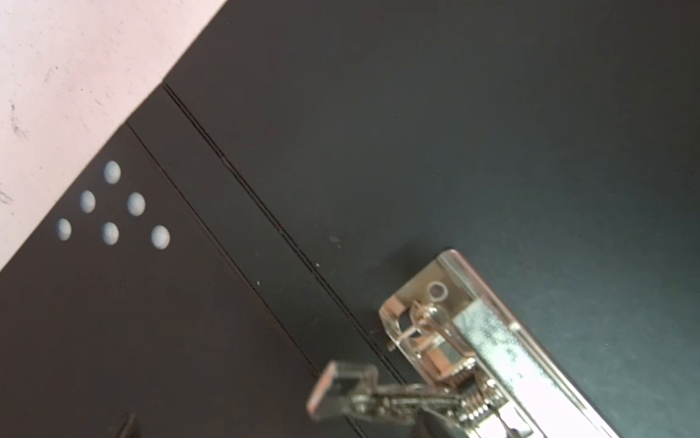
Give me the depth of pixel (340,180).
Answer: About 5.1 inches.
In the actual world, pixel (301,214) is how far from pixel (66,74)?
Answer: About 4.3 inches.
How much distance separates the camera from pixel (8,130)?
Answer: About 5.6 inches.
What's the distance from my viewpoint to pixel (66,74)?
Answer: About 5.5 inches.
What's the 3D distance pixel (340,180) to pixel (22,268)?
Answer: About 5.2 inches.
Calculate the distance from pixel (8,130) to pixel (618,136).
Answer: About 8.3 inches.
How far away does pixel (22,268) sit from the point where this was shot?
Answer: About 5.6 inches.
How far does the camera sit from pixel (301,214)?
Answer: About 5.2 inches.
